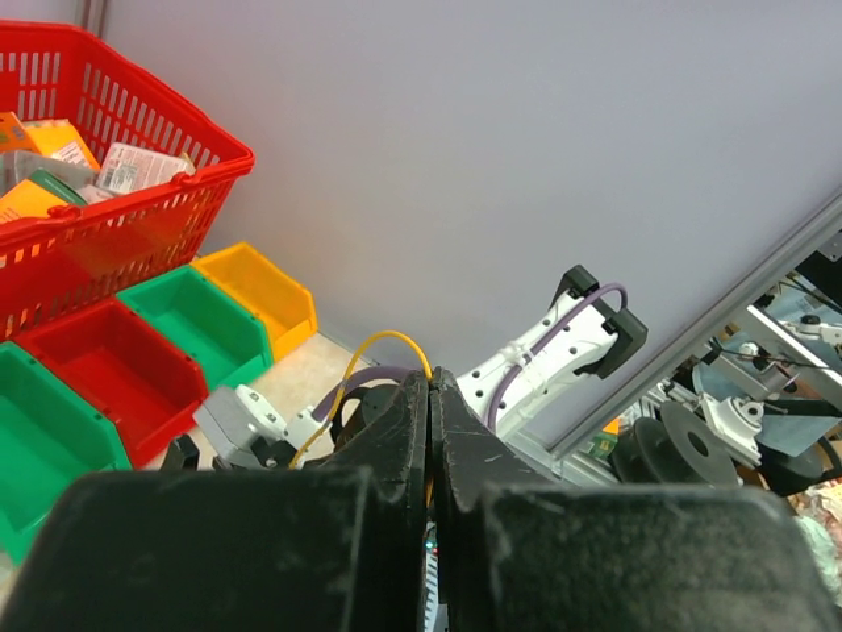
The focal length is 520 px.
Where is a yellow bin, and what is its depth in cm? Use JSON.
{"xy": [238, 269], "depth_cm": 83.7}
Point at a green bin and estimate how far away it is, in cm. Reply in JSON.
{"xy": [203, 321], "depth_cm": 74.1}
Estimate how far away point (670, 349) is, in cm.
79.2
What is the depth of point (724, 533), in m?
0.03
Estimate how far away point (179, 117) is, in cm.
70.5
